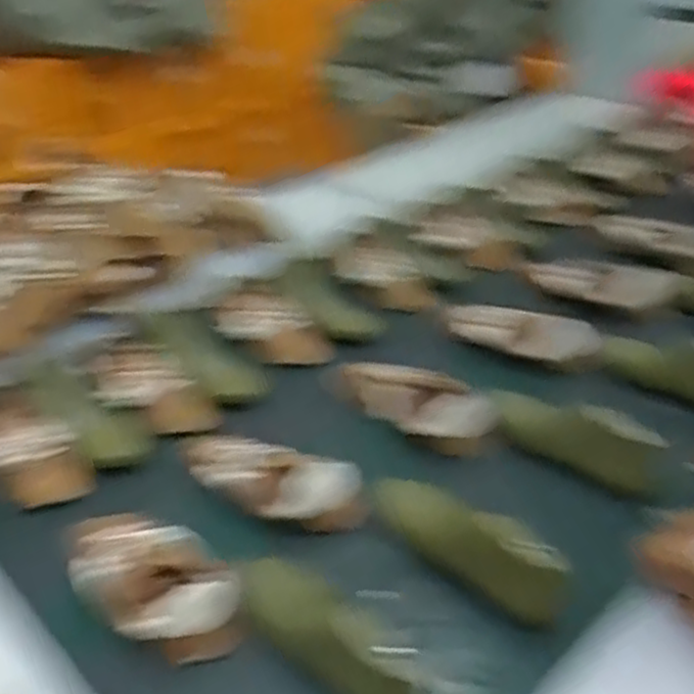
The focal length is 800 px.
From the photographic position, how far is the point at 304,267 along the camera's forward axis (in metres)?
1.350

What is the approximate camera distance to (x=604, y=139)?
1.895 meters

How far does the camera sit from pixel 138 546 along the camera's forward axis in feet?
2.691

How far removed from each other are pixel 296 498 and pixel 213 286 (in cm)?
46.1

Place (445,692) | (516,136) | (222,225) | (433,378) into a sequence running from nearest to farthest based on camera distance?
(445,692), (433,378), (222,225), (516,136)

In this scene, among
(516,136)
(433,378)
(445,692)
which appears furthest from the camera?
(516,136)

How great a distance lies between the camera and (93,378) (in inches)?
43.56

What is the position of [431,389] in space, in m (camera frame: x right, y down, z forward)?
(0.111, 0.056, 1.044)

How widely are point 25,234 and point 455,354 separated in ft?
2.286

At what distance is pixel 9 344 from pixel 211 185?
0.436 meters

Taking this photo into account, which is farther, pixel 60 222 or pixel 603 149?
pixel 603 149

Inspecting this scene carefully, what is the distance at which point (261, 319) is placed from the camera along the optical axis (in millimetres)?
1202

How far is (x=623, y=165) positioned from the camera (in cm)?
188.6

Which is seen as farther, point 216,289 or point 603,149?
point 603,149

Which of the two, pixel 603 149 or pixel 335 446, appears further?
pixel 603 149

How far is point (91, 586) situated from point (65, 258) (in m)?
0.626

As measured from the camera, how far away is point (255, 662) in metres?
0.741

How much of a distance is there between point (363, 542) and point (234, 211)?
2.253ft

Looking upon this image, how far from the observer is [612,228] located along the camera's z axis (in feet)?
5.364

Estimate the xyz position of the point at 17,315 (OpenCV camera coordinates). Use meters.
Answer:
(-0.466, -0.045, 1.133)

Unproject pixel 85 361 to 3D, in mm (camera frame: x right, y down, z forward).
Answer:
(-364, 20, 1115)

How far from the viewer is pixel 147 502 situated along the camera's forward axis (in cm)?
101.6

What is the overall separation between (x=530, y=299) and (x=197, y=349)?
59.1cm
